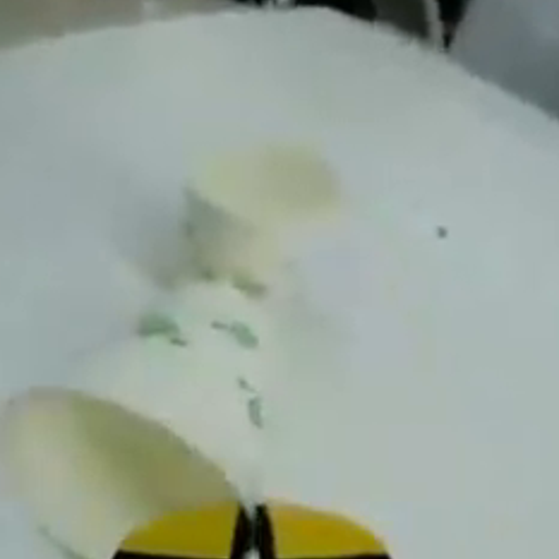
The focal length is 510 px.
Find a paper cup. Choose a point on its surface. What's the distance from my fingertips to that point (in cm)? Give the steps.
Where the fingertips would meet: at (288, 486), depth ≈ 12.8 cm
Paper cup: at (260, 197), depth ≈ 21.2 cm
Ahead = object depth - fingertip depth = 21.2 - 12.8 = 8.4 cm
Right of the fingertips ≈ -0.5 cm
Down from the fingertips ≈ -8.9 cm
Straight-line distance = √(ahead² + right² + down²) = √(8.4² + (-0.5)² + (-8.9)²) = 12.2 cm
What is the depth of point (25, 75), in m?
0.46
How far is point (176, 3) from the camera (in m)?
3.64
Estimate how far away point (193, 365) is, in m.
0.13
